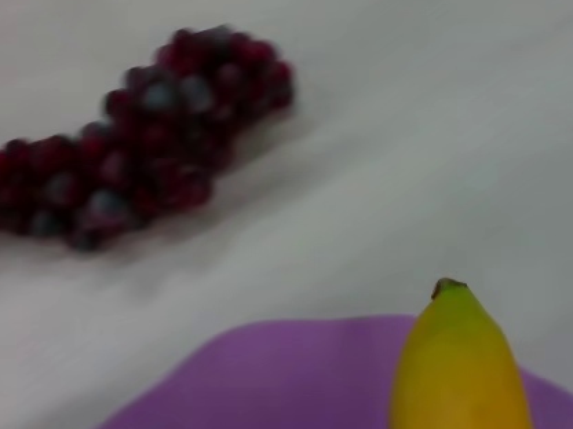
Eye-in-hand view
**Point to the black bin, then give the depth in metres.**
I can't spot any black bin.

